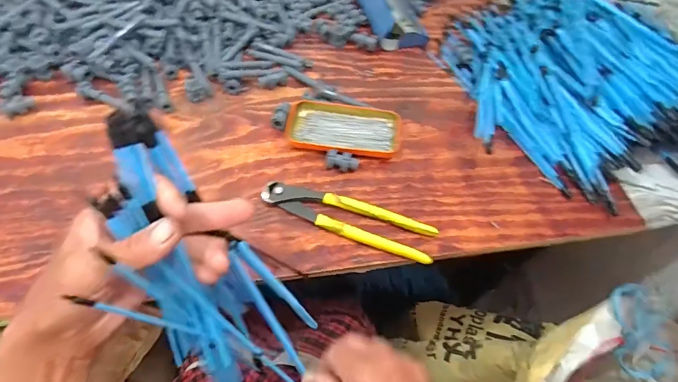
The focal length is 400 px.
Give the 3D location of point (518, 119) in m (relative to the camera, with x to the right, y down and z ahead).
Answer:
(0.252, -0.100, 0.567)

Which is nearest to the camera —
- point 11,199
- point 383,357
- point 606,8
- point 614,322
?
point 383,357

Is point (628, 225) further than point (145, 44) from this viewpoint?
No

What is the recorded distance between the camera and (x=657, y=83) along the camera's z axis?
0.567 metres

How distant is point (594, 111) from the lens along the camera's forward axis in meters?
0.555

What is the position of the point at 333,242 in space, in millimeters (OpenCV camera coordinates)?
(-7, 59, 464)

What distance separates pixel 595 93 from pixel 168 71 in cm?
60.9

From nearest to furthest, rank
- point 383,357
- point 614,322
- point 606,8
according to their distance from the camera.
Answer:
point 383,357 → point 614,322 → point 606,8

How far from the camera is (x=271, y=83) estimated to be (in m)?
0.598

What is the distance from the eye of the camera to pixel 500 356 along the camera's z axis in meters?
0.604

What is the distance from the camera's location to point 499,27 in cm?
64.5

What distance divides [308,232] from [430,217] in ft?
0.493

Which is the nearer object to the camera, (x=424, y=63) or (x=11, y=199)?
(x=11, y=199)

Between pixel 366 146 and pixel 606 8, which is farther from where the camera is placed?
pixel 606 8

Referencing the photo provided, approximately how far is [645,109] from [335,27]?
46.6cm

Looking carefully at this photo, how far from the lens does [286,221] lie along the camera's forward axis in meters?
0.474

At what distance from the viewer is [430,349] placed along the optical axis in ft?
2.451

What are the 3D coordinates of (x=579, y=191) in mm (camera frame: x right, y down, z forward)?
(312, 1, 525)

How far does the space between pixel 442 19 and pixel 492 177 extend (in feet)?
1.126

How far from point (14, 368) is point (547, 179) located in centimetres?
57.6

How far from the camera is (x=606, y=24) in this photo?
0.632m

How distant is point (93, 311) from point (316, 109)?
1.230 ft

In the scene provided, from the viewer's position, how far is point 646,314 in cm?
59.4
